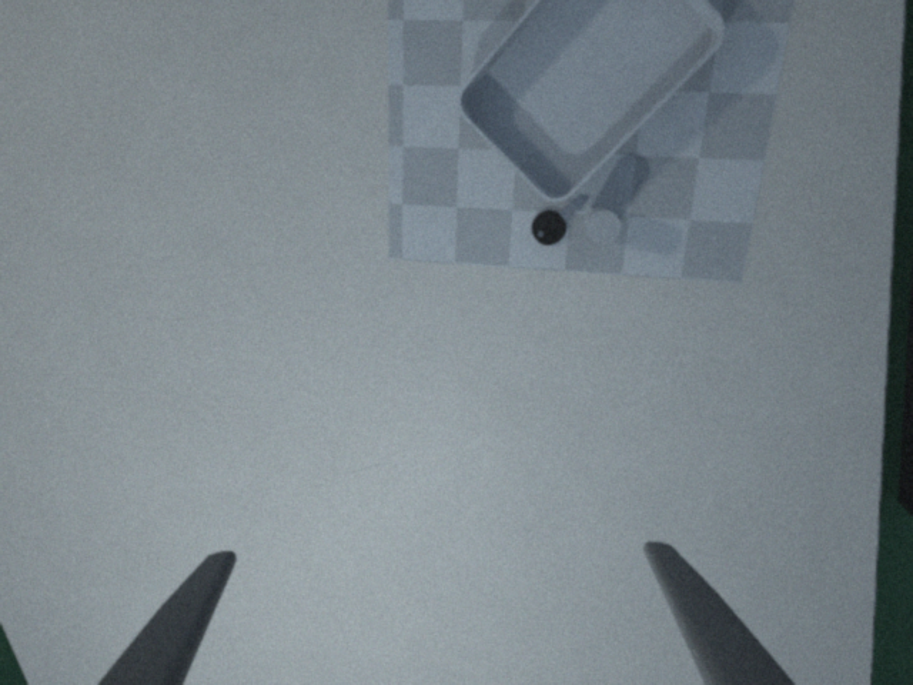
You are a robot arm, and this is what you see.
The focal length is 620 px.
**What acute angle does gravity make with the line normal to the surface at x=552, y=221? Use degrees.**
0

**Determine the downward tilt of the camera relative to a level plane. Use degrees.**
69

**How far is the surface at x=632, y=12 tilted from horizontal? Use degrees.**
0

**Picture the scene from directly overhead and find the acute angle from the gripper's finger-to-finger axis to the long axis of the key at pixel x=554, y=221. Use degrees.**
59

